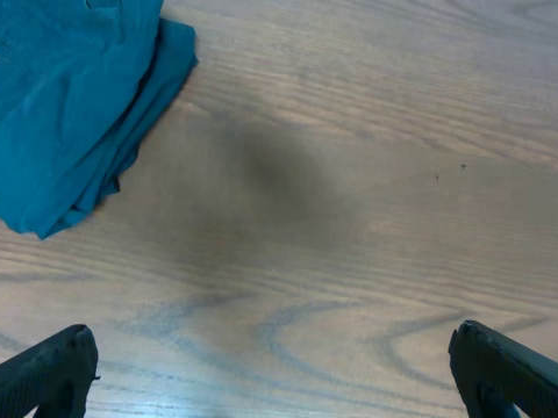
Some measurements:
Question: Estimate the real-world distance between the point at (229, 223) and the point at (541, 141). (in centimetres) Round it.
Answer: 39

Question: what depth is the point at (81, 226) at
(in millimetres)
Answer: 344

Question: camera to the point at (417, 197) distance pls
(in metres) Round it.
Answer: 0.41

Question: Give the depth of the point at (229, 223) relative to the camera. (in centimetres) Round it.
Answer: 37

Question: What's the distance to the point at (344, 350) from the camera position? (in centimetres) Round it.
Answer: 34

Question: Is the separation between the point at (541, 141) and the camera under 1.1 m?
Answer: Yep.

